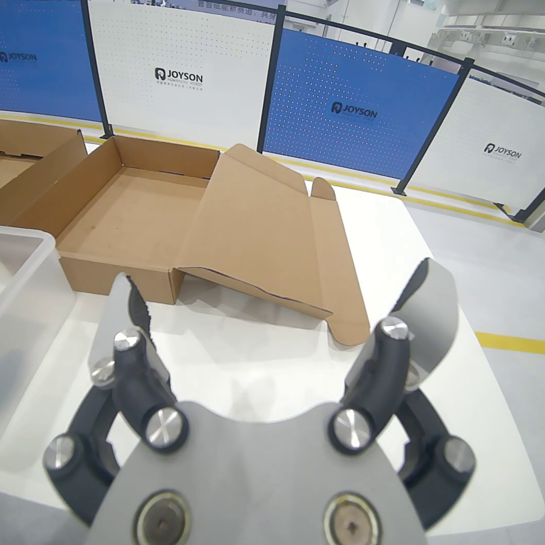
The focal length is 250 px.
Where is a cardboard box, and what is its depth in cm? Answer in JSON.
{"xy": [141, 209], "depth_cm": 42.8}
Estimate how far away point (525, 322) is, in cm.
147.2
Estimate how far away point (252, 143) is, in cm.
234.7
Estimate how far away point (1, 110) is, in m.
2.277
